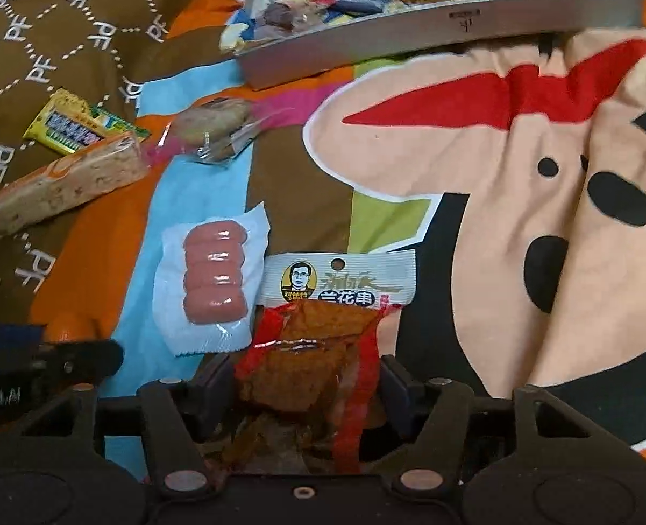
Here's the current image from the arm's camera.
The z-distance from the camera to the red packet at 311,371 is 0.14 meters.
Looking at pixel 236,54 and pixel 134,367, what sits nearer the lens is pixel 134,367.
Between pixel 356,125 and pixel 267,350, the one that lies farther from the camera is pixel 356,125.
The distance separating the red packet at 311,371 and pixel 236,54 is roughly 0.23 meters.
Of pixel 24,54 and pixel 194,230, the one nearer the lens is pixel 194,230.
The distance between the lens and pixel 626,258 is 0.14 meters.
